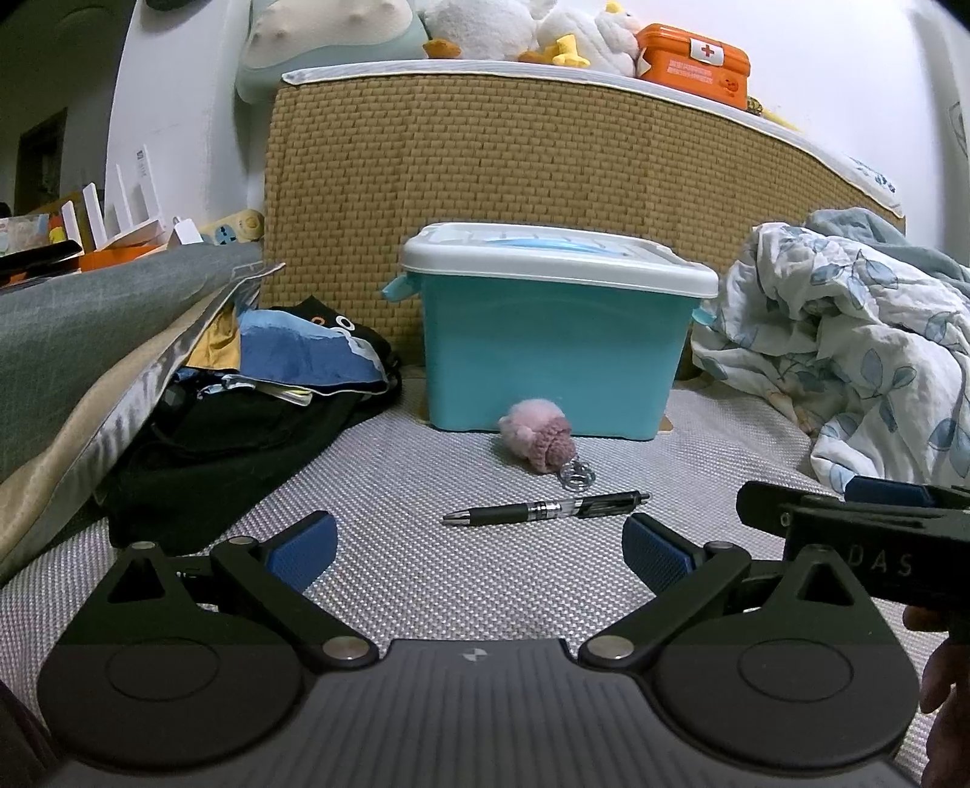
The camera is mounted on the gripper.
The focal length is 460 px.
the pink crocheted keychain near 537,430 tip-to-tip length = 83 millimetres
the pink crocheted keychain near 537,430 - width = 40 millimetres
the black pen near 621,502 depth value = 296 millimetres
